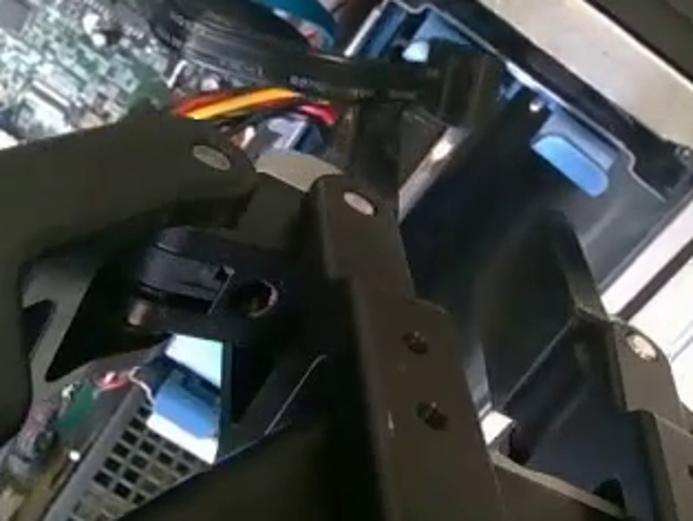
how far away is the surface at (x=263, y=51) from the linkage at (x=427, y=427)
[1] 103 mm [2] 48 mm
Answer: 1
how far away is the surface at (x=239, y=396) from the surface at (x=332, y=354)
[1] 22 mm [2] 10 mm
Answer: 1
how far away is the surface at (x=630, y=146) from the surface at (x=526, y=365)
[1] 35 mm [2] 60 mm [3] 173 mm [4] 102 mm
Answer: 2
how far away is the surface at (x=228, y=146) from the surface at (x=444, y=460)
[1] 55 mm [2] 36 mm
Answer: 1
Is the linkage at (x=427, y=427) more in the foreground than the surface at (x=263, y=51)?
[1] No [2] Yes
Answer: 2
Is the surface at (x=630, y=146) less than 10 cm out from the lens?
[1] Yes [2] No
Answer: 2
